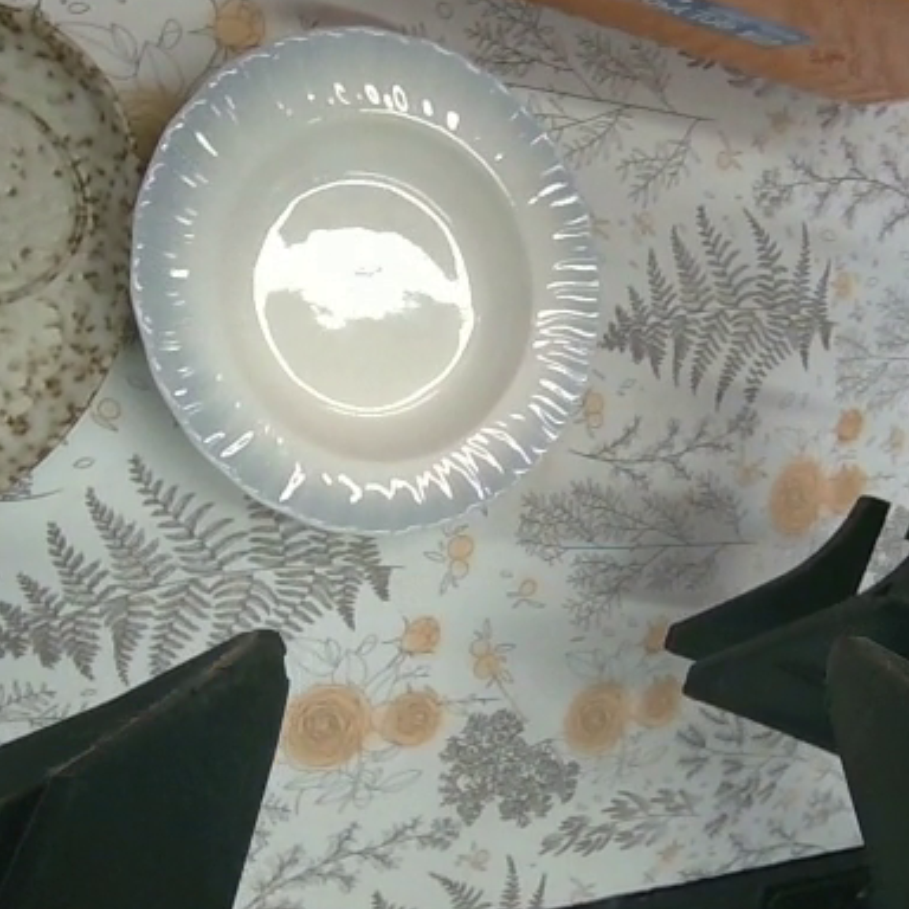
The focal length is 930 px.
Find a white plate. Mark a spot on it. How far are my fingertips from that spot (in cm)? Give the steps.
Where the fingertips would meet: pixel (555, 658), depth ≈ 14.9 cm
White plate: pixel (363, 266), depth ≈ 36.2 cm
Forward = object depth - fingertip depth = 36.2 - 14.9 = 21.3 cm
Right of the fingertips ≈ -7.7 cm
Down from the fingertips ≈ -12.7 cm
Total distance = √(forward² + right² + down²) = √(21.3² + (-7.7)² + (-12.7)²) = 26.0 cm
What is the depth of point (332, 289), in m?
0.36
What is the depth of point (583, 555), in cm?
46.2
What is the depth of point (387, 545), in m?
0.41
